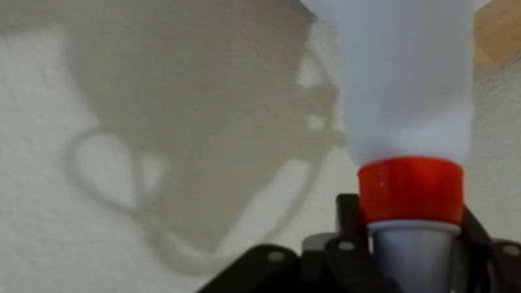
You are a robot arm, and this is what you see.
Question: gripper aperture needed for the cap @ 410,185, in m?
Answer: roughly 0.019 m

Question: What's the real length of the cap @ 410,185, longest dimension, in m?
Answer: roughly 0.032 m

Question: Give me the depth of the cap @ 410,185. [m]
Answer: roughly 0.143 m

